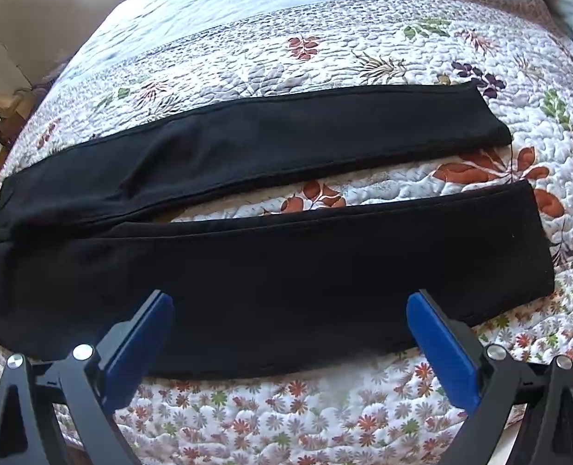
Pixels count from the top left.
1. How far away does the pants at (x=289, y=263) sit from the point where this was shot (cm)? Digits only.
23.6
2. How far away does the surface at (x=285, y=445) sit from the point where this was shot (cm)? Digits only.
17.9
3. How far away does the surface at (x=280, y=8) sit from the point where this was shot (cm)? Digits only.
51.6
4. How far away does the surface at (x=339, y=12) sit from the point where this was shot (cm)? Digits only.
44.9
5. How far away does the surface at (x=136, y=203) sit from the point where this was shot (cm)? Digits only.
29.4
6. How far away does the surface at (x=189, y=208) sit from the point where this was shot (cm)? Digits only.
28.5
